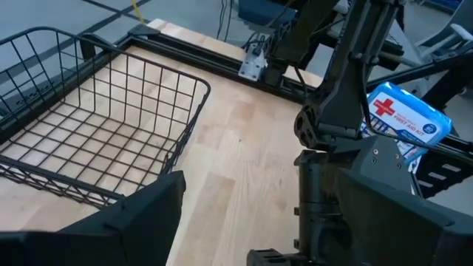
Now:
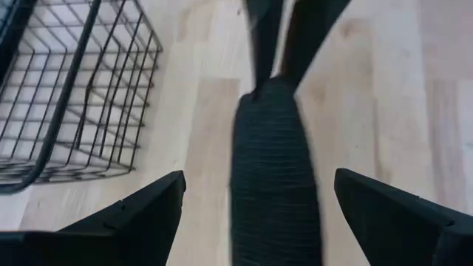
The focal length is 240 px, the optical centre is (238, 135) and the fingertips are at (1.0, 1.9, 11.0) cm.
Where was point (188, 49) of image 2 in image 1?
[203, 150]
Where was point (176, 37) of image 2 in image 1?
[196, 139]
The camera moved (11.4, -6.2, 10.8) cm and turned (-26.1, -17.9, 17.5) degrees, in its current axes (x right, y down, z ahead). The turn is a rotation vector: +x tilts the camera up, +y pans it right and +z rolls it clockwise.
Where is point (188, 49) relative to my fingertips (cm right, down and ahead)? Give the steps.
In image 1: (203, 150)
Lens distortion: small
Without the rotation = (203, 150) rotated by (26.1, 17.9, -17.5) degrees = (268, 35)
Shift in x = 268 - 188 = 80 px
Pixels from centre = 268 - 238 = 30 px
Depth = (focal length · move right - pixels from centre · move ahead) / shift = (240 · 11.4 - 30 · 10.8) / 80 = (2736 - 324) / 80 = 2412 / 80 = 30.1 cm
Right of the camera = (x - centre x) · depth / focal length = (188 - 238) · 30.1 / 240 = -6.3 cm
Down from the camera = (y - centre y) · depth / focal length = (49 - 135) · 30.1 / 240 = -10.8 cm
From the fingertips = (right, down, depth) - fingertips = (-6.3, -10.8, 30.1) - (1.0, 1.9, 11.0) = (-7.3, -12.7, 19.1) cm
Would the fingertips close on that exact spot? no
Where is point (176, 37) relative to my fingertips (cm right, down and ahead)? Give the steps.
In image 1: (196, 139)
Lens distortion: small
Without the rotation = (196, 139) rotated by (26.1, 17.9, -17.5) degrees = (257, 26)
Shift in x = 257 - 176 = 81 px
Pixels from centre = 257 - 238 = 19 px
Depth = (focal length · move right - pixels from centre · move ahead) / shift = (240 · 11.4 - 19 · 10.8) / 81 = (2736 - 205.2) / 81 = 2530.8 / 81 = 31.2 cm
Right of the camera = (x - centre x) · depth / focal length = (176 - 238) · 31.2 / 240 = -8.1 cm
Down from the camera = (y - centre y) · depth / focal length = (37 - 135) · 31.2 / 240 = -12.7 cm
From the fingertips = (right, down, depth) - fingertips = (-8.1, -12.7, 31.2) - (1.0, 1.9, 11.0) = (-9.1, -14.6, 20.2) cm
Would the fingertips close on that exact spot? no
